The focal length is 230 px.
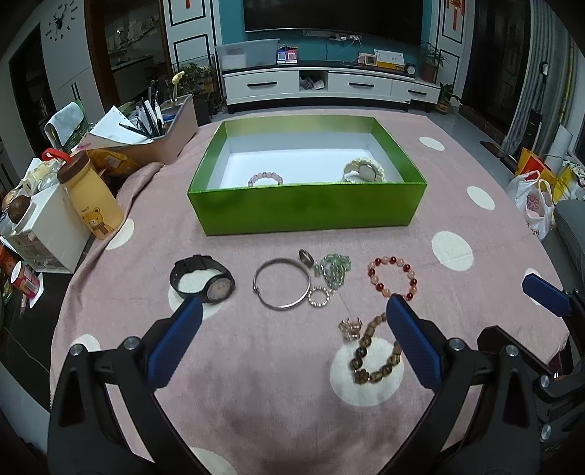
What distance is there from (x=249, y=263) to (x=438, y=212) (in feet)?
0.939

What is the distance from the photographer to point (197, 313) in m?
0.104

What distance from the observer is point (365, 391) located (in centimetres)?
16.2

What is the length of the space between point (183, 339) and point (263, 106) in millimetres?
1959

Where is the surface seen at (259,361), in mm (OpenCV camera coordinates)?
(-31, 114, 186)

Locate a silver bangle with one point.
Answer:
[282,284]

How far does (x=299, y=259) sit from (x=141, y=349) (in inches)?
8.05

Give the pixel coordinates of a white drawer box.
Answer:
(46, 234)

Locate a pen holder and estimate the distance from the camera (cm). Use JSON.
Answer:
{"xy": [164, 134], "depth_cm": 37.9}

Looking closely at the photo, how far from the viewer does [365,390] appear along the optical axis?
16.3cm

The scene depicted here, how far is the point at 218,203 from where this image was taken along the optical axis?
0.237 meters

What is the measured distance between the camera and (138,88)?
2161mm

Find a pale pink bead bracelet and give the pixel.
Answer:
(266, 178)

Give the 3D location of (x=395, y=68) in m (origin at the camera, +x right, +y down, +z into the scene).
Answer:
(0.997, -1.634, 1.582)

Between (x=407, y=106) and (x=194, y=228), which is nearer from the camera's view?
(x=194, y=228)

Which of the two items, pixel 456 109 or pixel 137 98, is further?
pixel 137 98

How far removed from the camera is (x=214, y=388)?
166 mm

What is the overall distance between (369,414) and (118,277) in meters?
0.330

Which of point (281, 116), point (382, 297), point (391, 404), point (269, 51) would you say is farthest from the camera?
point (269, 51)

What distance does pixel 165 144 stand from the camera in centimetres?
37.0

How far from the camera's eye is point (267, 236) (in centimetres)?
27.9

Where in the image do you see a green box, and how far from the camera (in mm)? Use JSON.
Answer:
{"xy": [304, 208], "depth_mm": 249}

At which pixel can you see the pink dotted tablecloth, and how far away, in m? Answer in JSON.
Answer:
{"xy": [257, 385], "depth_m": 0.171}
